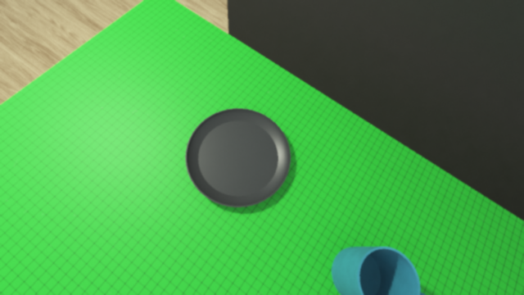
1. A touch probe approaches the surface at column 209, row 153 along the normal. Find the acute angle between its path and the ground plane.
90°
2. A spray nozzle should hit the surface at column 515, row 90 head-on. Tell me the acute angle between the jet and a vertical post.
90°
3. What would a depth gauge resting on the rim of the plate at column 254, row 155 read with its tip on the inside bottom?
1.4 cm
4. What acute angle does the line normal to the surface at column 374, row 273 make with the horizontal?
90°
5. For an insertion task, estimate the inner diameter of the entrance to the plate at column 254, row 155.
19.2 cm
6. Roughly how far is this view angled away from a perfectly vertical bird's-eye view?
22°
